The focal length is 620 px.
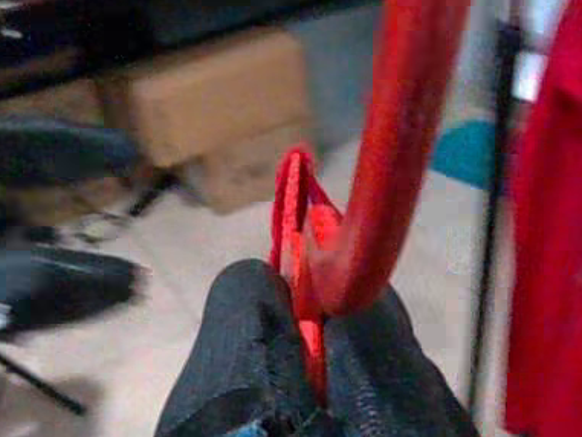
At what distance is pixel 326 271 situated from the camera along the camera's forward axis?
0.215 ft

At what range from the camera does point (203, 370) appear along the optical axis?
0.214ft

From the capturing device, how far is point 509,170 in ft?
2.07

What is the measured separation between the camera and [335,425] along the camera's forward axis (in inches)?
2.39

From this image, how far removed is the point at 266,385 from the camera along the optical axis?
0.06 metres

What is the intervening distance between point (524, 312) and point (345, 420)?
27.24 inches

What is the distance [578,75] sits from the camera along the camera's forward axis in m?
0.52

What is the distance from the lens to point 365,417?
0.06m

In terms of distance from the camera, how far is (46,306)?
15.0 cm

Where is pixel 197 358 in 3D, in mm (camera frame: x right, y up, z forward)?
(-11, -16, 68)

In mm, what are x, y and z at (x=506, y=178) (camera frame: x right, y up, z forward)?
(213, 40, 631)

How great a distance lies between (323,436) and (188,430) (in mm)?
13

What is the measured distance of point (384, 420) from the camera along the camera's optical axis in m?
0.06

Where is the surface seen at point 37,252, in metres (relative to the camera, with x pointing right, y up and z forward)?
(-0.065, -0.009, 0.153)
